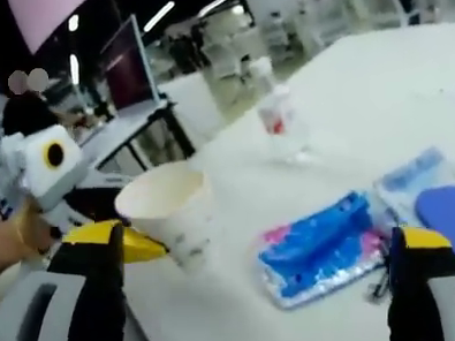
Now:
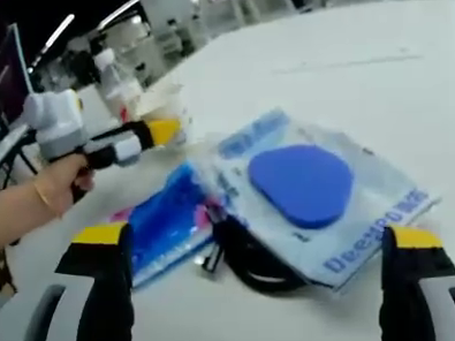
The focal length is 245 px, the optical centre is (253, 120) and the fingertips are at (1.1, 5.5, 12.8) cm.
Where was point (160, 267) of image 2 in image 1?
[324, 290]
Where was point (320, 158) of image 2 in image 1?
out of view
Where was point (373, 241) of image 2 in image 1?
out of view
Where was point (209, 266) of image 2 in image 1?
[379, 293]
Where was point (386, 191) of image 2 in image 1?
out of view
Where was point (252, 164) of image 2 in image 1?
[419, 200]
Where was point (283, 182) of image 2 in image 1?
[447, 219]
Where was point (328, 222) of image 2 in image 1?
out of view
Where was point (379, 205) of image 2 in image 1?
out of view
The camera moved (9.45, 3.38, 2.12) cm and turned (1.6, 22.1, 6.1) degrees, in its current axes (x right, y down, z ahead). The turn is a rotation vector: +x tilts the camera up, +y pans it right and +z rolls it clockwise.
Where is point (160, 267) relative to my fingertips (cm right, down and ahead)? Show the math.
In image 1: (324, 290)
Lens distortion: too large to triangulate
Depth by eye ≈ 17.8 cm
Right of the camera ≈ -8.2 cm
Down from the camera ≈ 13.1 cm
Offset = (right, down, depth) - fingertips = (-8.2, 13.1, 17.8) - (1.1, 5.5, 12.8) = (-9.3, 7.6, 5.0) cm
Between the fingers? no
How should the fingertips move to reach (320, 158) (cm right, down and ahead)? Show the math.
In image 1: out of view, so can't triangulate
Depth by eye ≈ 20.4 cm
Right of the camera ≈ 5.8 cm
Down from the camera ≈ 3.2 cm
Offset = (right, down, depth) - fingertips = (5.8, 3.2, 20.4) - (1.1, 5.5, 12.8) = (4.7, -2.3, 7.6) cm
Between the fingers? no
